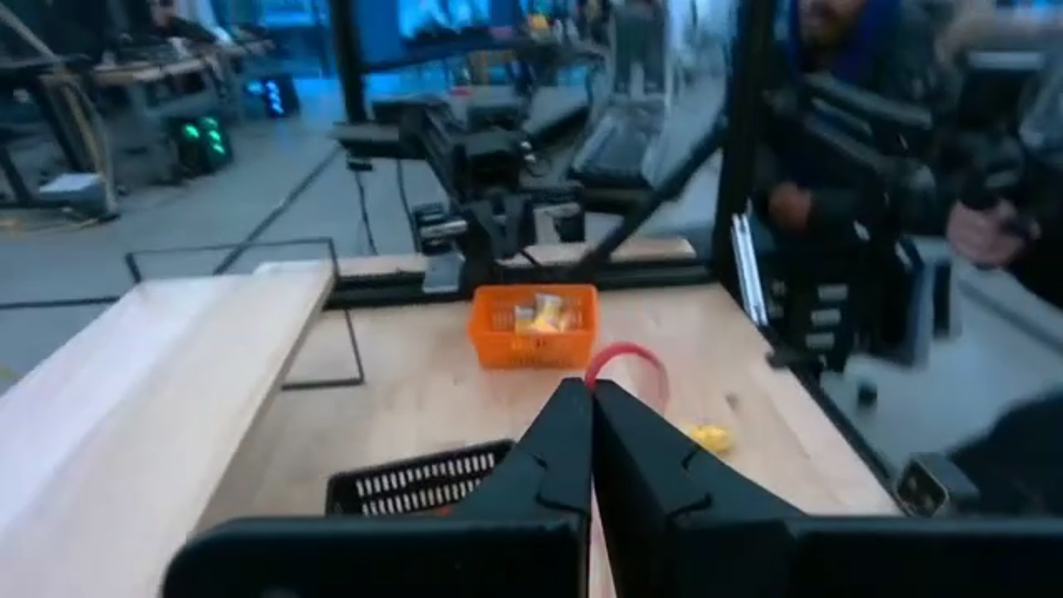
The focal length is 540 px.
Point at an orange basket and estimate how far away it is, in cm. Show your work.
Location: (507, 349)
Edge pixels: (469, 326), (597, 326)
Apparent span = 597 - 469 = 128 px
Real span ~ 15.2 cm
Depth = focal length * real span / apparent span = 540 * 15.2 / 128 = 64.1 cm
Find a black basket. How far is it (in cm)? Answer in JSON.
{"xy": [419, 484], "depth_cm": 46.1}
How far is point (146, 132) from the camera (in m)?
3.604
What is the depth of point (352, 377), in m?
0.655
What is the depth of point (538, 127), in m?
1.178
